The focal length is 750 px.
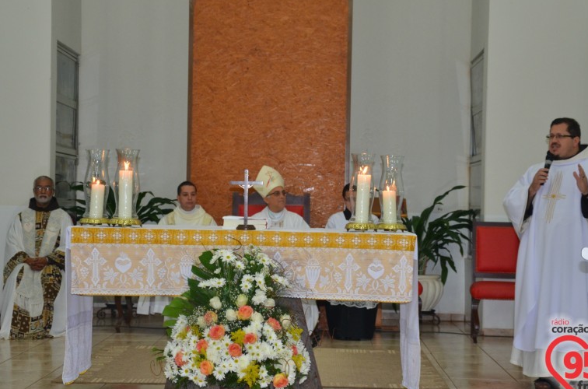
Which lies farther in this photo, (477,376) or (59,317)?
(59,317)

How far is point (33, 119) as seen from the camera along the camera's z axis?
780 centimetres

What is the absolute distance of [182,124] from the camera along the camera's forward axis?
8.88m

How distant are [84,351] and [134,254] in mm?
1002

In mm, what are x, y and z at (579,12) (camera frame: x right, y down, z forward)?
(2906, -1855, 7606)

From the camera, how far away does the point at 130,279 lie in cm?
459

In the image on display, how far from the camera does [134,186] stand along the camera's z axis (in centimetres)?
495

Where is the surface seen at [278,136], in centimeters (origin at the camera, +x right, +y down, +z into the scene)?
(-18, -68, 879)

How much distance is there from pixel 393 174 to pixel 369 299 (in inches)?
32.1

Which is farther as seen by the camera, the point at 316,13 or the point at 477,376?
the point at 316,13

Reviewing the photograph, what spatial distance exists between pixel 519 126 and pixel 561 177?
2.32 meters

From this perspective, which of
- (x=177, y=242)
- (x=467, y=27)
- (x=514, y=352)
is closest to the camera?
(x=177, y=242)

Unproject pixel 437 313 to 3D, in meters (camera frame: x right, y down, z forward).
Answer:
(1.64, 1.37, 8.56)

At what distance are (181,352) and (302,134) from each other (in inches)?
195

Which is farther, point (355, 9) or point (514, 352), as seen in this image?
point (355, 9)

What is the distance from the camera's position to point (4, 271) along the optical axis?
24.3 ft

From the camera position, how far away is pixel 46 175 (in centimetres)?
781

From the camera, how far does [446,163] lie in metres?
8.71

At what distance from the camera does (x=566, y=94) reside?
7.60 meters

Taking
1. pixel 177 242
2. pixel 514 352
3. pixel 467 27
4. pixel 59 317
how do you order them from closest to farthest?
pixel 177 242 → pixel 514 352 → pixel 59 317 → pixel 467 27

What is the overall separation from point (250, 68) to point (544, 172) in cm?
445

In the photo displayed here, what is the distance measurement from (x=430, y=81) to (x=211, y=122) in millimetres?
2624

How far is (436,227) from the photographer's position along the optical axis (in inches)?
322
